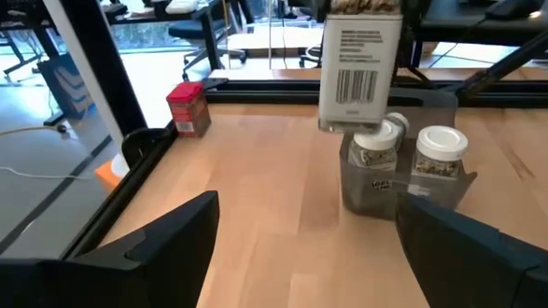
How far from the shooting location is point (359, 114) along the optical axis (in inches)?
7.95

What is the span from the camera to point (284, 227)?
368 millimetres

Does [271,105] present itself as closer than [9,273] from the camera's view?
No

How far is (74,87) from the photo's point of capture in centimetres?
242.5

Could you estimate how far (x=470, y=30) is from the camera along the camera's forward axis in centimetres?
72.9

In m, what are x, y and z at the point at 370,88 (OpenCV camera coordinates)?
(0.061, -0.042, 0.192)

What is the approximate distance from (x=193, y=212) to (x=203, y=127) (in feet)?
1.568

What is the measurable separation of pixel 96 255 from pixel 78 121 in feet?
9.506

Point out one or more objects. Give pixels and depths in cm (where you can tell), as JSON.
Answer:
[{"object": "clear tray", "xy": [372, 192]}, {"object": "labelled jar", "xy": [361, 71], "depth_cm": 18.7}]

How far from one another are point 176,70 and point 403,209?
10.560 feet

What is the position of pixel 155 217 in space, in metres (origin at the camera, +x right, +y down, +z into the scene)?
(-0.157, 0.084, 0.399)

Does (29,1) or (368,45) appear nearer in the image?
(368,45)

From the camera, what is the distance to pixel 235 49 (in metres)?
3.131

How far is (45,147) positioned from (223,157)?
2.331 meters

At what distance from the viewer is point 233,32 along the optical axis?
3.085m

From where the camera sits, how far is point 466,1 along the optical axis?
83.4cm

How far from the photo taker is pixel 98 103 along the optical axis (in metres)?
1.238

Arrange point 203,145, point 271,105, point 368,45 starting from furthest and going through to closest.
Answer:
point 271,105 → point 203,145 → point 368,45
